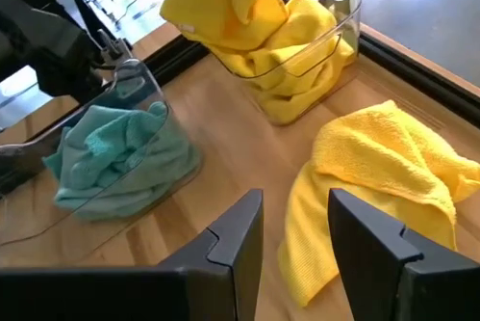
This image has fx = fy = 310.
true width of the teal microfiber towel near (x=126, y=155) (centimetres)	18
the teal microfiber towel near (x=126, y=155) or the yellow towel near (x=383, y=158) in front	yellow towel
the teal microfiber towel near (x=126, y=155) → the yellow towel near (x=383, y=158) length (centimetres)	29
